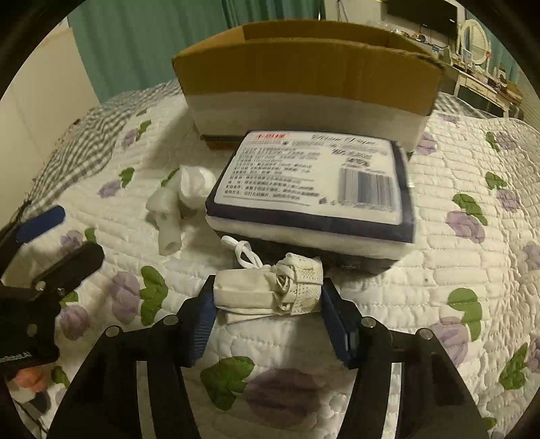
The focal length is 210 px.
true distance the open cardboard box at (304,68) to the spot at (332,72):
1.9 cm
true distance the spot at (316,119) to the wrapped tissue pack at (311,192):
7.8 cm
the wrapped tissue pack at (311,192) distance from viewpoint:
10.2 cm
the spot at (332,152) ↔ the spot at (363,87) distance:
6.0 cm
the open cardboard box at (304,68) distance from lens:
10.7 cm
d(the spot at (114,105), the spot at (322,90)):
57.9 cm
